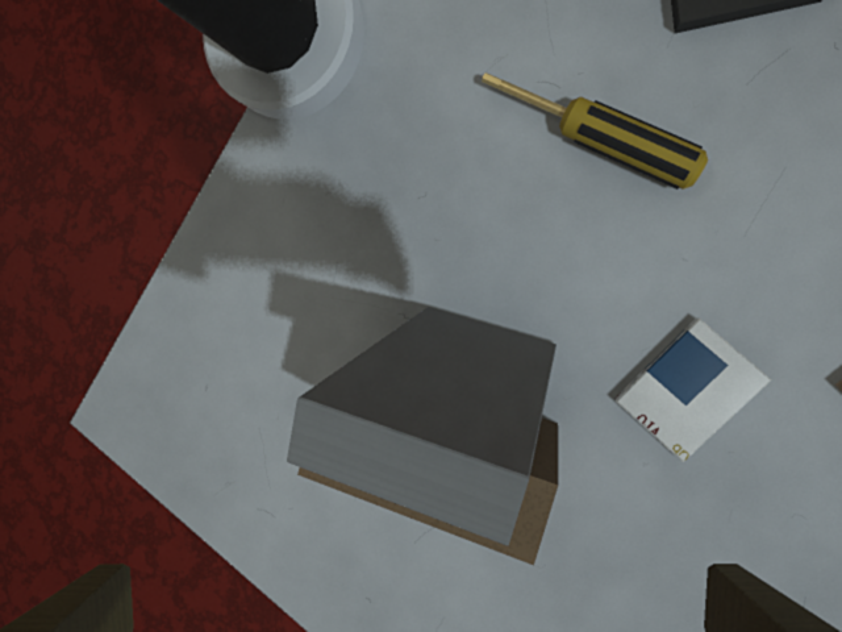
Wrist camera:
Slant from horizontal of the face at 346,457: 10°
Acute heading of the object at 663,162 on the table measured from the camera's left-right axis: 28°
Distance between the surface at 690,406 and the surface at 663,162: 11.6 cm
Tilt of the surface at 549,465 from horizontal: 90°
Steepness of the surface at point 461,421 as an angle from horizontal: 80°
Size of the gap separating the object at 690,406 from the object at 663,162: 6.2 cm
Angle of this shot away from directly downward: 14°
